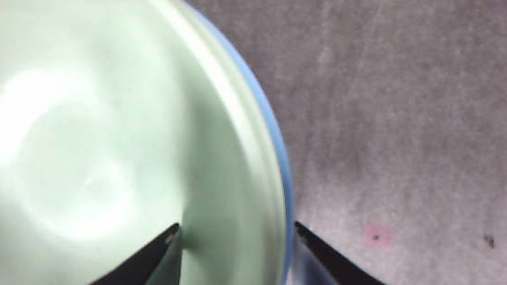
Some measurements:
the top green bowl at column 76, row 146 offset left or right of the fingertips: left: 61 millimeters
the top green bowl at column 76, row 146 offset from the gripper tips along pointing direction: 32 millimeters
